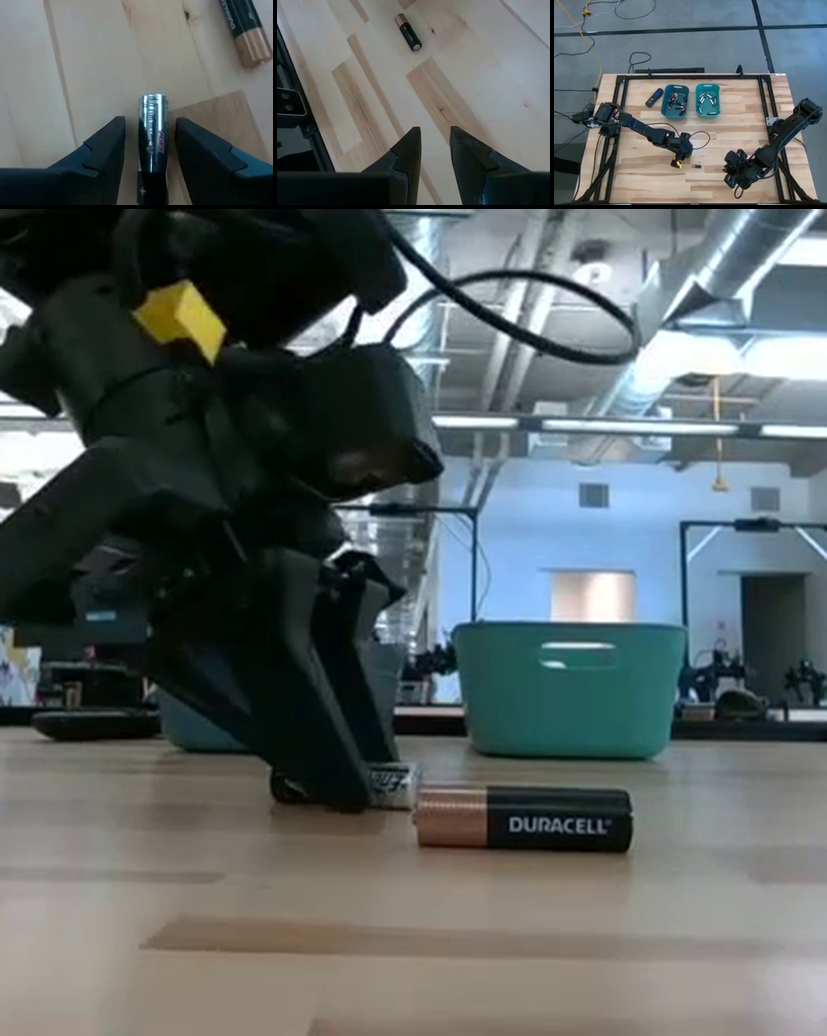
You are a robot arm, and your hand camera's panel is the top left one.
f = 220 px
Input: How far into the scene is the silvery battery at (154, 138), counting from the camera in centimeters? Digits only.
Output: 7.7
